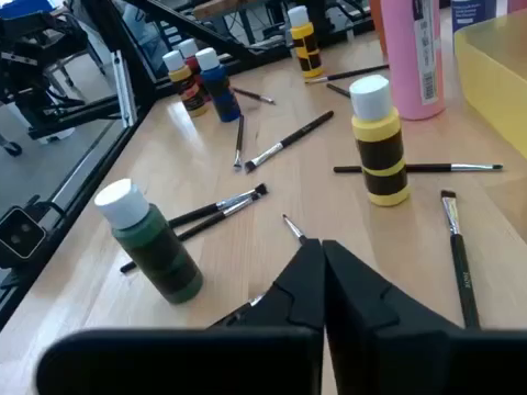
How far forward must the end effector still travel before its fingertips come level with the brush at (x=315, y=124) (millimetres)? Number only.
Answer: 333
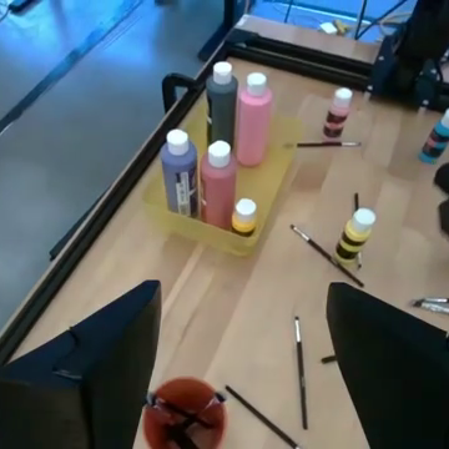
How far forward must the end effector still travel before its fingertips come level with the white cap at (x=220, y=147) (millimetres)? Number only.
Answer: 415
